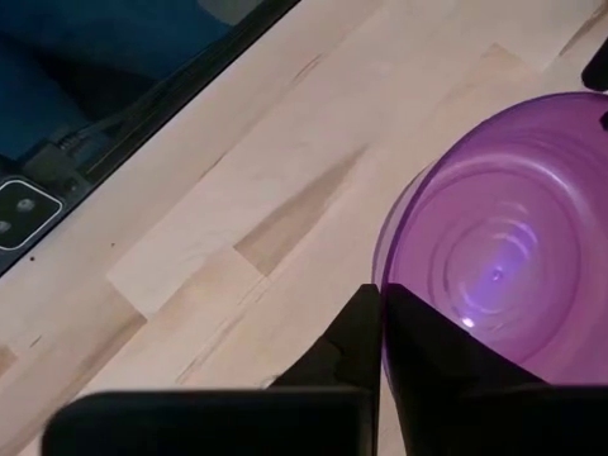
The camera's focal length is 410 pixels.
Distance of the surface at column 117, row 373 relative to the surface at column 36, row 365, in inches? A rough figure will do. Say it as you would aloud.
Two inches.

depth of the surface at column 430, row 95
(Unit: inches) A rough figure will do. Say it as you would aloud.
Twelve inches.

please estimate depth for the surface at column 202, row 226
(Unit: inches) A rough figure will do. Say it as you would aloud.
Eleven inches.

